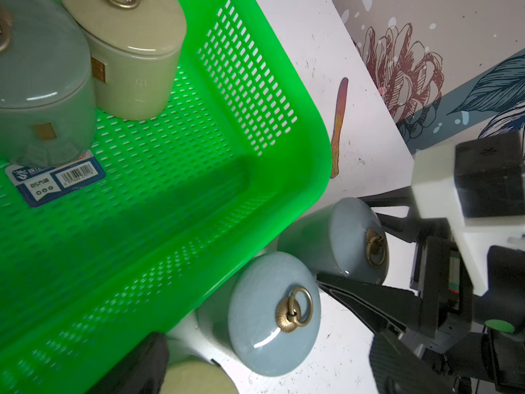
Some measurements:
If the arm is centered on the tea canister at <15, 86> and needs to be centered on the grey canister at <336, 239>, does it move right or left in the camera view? right
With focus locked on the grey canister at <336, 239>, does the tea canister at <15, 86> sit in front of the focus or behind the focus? in front of the focus
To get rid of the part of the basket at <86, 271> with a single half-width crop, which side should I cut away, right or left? left
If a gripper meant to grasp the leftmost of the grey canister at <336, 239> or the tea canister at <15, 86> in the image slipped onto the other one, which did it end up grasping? the grey canister
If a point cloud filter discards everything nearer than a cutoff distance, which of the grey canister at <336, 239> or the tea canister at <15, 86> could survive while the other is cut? the grey canister
